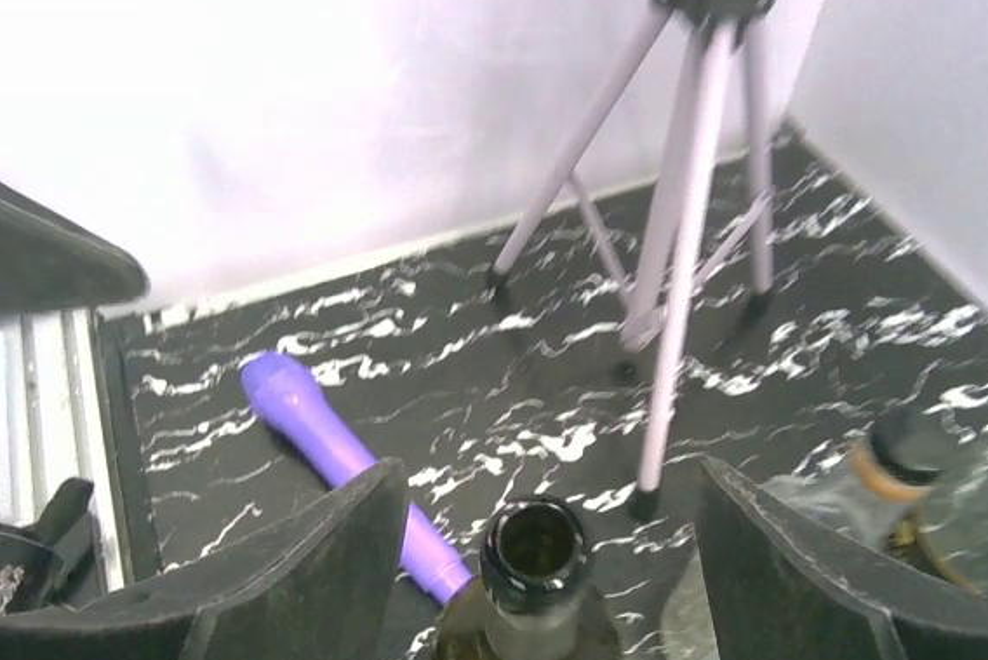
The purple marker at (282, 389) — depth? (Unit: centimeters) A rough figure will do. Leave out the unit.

48

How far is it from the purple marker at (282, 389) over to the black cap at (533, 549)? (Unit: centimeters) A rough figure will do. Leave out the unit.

37

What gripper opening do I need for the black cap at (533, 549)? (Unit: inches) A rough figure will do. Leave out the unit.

1

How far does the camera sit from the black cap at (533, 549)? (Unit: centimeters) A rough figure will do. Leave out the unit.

17

